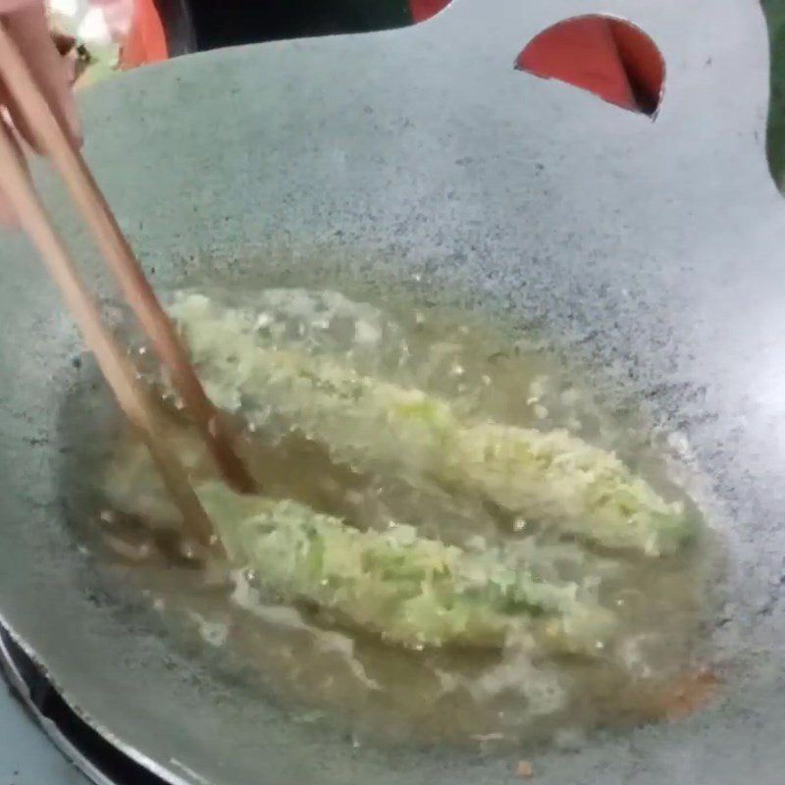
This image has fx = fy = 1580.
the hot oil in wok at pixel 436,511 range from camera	538 mm
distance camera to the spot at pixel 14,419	516 mm
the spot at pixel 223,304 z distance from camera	581 mm
